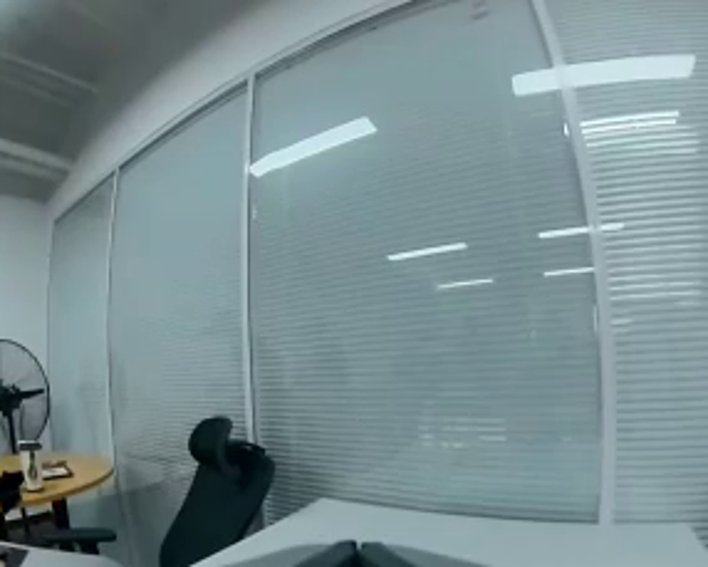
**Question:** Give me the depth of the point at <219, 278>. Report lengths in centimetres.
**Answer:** Approximately 141.7 cm.

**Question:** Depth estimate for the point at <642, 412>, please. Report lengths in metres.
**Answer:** About 0.681 m.

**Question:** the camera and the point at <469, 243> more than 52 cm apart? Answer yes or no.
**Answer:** yes

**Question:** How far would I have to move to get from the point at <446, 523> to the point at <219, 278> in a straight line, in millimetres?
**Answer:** Straight line: 1160 mm.

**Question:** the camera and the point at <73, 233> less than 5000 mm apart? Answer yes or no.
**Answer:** yes

